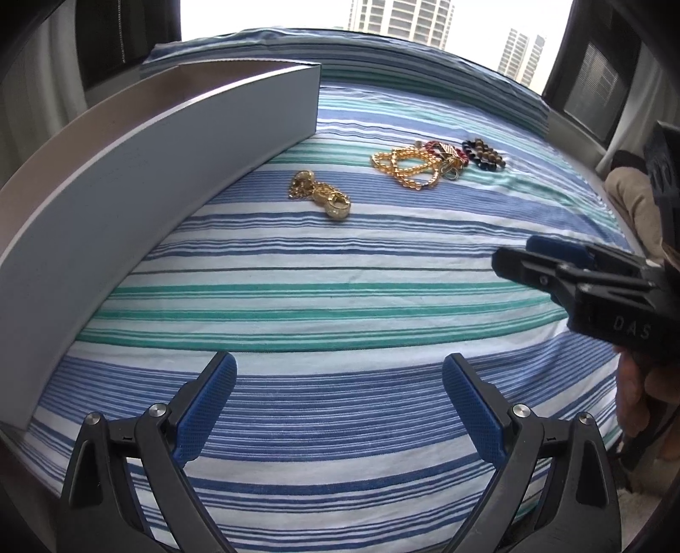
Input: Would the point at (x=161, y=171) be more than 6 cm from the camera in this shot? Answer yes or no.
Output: yes
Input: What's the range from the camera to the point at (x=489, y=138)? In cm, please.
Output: 40 cm
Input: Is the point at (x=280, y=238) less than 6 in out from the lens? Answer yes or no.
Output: no
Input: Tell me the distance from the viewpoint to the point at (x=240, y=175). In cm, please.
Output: 23 cm
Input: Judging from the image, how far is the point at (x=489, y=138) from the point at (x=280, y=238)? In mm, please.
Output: 475 mm
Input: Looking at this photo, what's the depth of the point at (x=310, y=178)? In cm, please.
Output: 23 cm
